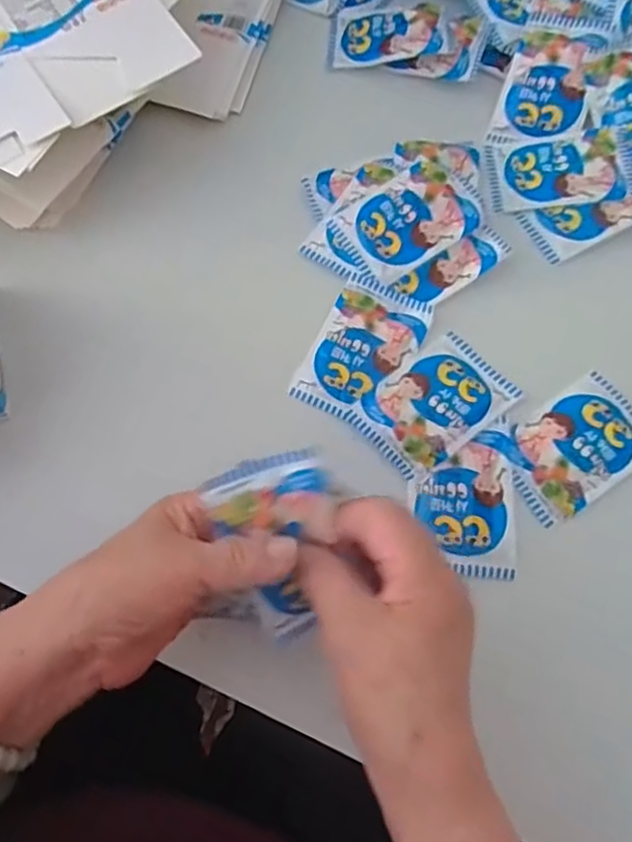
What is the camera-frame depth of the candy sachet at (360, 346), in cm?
43.3
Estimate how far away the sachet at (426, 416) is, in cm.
41.7
